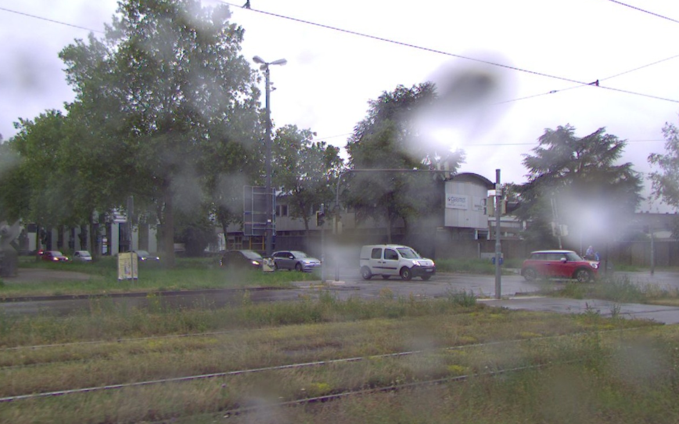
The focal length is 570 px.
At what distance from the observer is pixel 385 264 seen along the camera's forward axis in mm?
29877

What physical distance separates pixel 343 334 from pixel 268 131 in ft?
89.9

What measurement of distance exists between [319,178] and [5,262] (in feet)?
109

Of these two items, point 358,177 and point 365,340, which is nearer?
point 365,340

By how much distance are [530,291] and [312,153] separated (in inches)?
1715

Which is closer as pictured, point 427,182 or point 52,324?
point 52,324

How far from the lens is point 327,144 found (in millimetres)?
60259

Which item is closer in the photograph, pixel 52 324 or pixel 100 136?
pixel 52 324

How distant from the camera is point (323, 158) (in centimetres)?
6152

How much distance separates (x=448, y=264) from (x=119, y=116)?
2316 cm

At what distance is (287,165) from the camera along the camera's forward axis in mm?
58229

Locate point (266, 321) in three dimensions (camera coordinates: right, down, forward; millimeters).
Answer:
(-1417, 2035, 10864)

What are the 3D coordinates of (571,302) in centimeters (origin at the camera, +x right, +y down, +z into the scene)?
(587, 225, 1518)

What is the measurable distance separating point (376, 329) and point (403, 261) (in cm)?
2026

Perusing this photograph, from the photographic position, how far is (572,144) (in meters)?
83.8

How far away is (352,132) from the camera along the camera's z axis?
63629mm

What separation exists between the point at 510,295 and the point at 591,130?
2788 inches

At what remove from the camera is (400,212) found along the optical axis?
6156 cm

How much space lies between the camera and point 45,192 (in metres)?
42.3

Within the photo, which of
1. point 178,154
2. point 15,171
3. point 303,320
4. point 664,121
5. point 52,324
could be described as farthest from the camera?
point 664,121

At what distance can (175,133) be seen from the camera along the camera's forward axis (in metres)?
34.6

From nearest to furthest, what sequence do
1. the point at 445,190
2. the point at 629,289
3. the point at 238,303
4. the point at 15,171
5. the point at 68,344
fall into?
the point at 68,344 → the point at 238,303 → the point at 629,289 → the point at 15,171 → the point at 445,190

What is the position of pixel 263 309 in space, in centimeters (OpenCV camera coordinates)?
(-155, 189, 1138)
